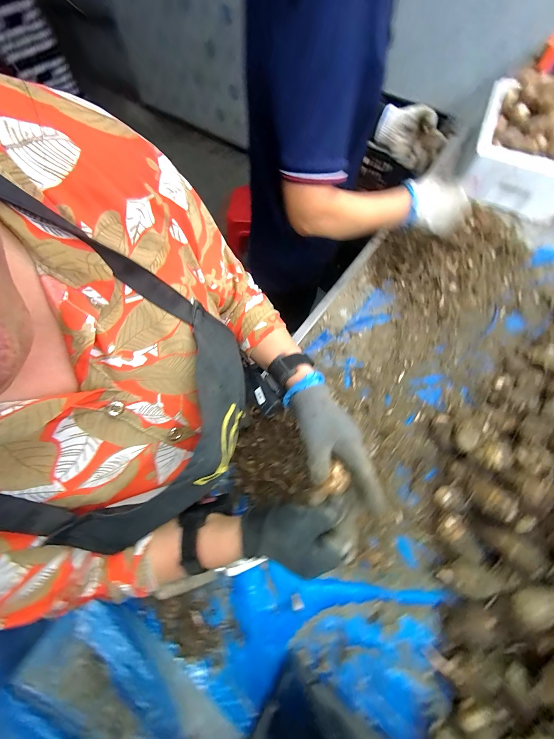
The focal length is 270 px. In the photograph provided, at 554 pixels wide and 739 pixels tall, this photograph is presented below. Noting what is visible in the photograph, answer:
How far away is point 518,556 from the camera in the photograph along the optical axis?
0.379 metres

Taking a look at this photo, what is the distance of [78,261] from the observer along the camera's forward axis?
161 mm

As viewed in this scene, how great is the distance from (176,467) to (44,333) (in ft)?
0.541

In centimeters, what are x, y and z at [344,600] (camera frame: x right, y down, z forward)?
(9.9, 33.8, 39.0)

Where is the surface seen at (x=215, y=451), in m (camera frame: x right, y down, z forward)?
(-0.067, 0.088, 0.288)

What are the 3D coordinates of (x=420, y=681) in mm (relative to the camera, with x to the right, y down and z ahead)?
(193, 420, 359)

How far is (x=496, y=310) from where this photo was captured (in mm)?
621

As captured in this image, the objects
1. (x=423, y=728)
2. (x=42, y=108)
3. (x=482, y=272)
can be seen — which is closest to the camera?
(x=42, y=108)

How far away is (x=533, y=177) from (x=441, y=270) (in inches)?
16.67

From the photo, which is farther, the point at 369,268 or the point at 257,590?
the point at 369,268

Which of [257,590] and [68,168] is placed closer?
[68,168]

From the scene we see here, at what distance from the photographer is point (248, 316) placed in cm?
37.6

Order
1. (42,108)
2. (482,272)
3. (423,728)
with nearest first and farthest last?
(42,108)
(423,728)
(482,272)

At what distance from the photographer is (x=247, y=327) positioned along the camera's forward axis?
37.9 cm

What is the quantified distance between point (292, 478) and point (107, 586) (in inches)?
10.33

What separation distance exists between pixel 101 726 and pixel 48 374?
0.481 meters

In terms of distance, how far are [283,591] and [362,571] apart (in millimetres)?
124

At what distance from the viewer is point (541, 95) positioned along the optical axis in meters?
0.764

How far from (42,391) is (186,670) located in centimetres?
43.3

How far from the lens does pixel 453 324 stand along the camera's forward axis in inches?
23.84

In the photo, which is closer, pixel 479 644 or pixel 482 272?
pixel 479 644

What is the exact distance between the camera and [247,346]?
15.25 inches

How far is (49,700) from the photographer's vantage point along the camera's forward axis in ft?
1.113
